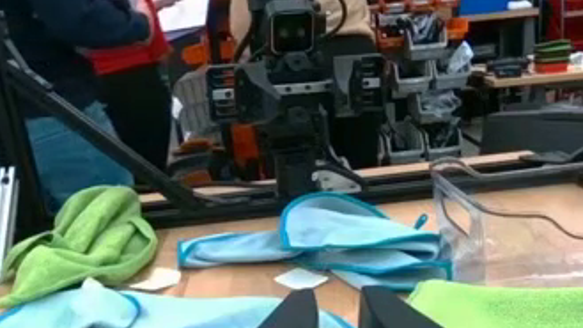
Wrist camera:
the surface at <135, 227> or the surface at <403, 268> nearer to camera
The surface at <403, 268>

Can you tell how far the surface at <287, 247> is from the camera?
0.549 m

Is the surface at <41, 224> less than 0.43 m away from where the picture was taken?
Nope

